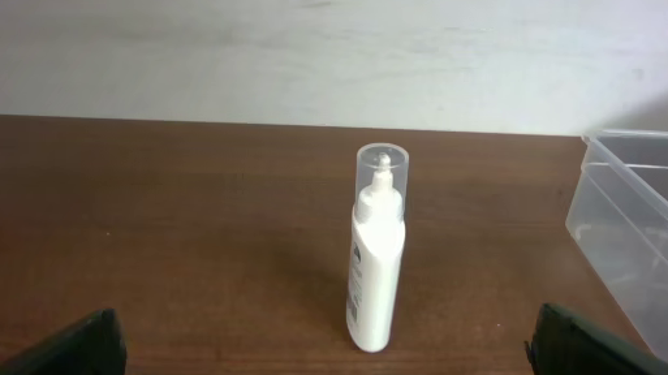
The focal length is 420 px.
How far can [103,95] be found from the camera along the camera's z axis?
60.4cm

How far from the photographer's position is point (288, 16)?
544 mm

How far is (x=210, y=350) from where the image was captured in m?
0.288

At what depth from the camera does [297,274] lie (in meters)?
0.355

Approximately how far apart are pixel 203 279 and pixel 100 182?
0.211m

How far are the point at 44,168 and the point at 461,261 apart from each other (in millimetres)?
476

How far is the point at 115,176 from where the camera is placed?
18.97 inches

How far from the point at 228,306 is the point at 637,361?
0.292 m

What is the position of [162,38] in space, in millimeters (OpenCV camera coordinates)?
(-231, -200, 561)

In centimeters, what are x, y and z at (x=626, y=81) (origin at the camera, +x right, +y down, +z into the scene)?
(40.7, -14.8, 58.1)

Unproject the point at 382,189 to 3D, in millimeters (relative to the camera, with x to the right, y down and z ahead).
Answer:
(28, 1, 243)

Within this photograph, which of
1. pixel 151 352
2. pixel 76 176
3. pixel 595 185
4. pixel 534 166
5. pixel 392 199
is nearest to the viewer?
pixel 392 199

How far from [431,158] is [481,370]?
311mm

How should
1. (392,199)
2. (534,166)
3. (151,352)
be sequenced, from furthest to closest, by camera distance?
(534,166)
(151,352)
(392,199)

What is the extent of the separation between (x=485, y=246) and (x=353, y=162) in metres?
0.198

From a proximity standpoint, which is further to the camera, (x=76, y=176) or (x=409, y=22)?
(x=409, y=22)

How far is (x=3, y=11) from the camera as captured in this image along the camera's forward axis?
21.57 inches

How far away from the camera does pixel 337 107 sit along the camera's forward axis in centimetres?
60.9

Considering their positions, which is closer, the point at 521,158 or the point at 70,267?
the point at 70,267

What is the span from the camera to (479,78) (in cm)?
58.2

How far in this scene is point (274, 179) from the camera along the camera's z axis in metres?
0.488

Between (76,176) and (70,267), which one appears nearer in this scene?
(70,267)

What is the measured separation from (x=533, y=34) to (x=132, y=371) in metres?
0.578
